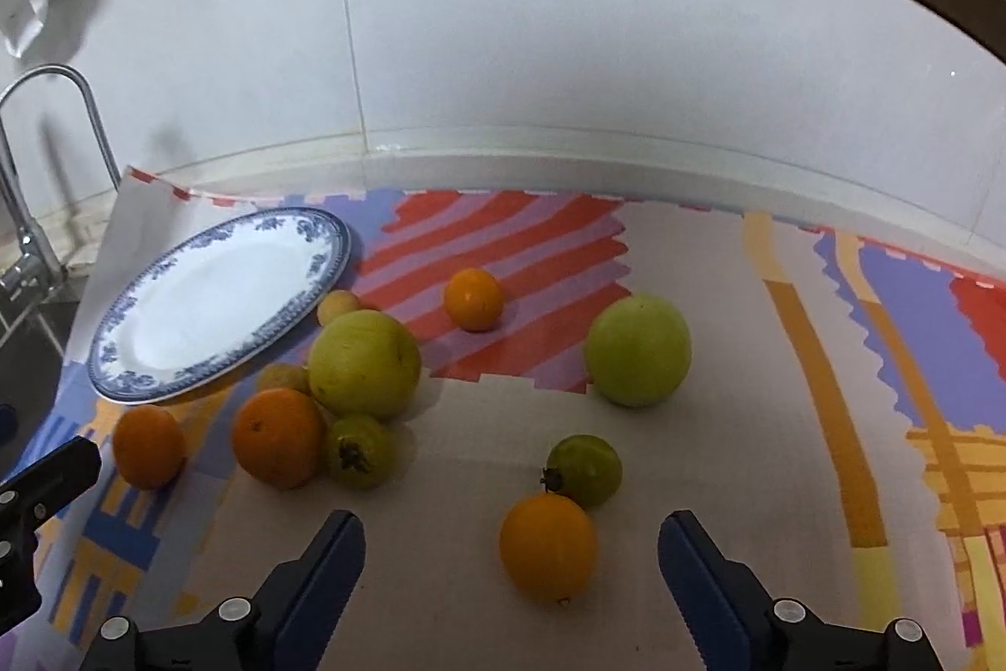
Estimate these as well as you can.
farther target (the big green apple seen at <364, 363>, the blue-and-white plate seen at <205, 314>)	The blue-and-white plate.
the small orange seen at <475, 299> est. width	3 cm.
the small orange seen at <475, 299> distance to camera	23 cm.
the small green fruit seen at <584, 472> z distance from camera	16 cm.
